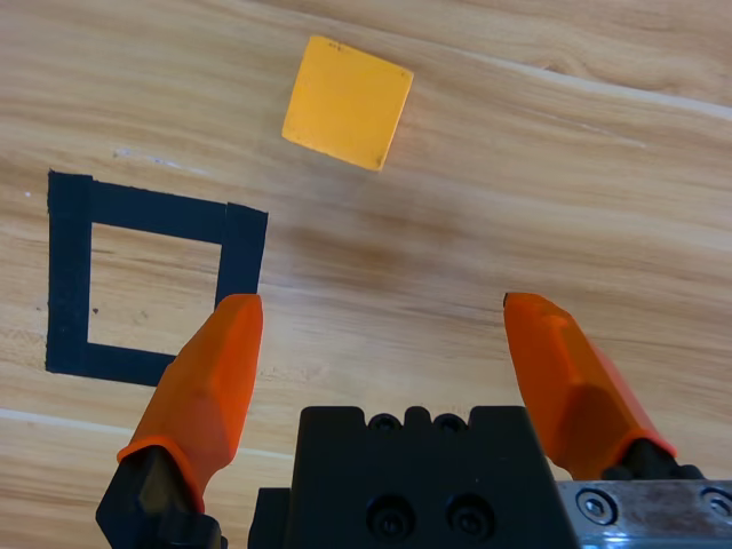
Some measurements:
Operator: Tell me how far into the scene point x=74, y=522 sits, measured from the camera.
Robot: 25.6 cm
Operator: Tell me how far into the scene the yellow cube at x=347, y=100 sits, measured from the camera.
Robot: 16.4 cm
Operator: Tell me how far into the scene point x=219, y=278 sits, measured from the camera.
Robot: 22.1 cm
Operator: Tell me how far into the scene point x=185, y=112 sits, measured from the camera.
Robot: 20.0 cm
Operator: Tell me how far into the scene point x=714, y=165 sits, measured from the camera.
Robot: 21.1 cm
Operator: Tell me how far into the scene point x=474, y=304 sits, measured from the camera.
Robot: 22.7 cm
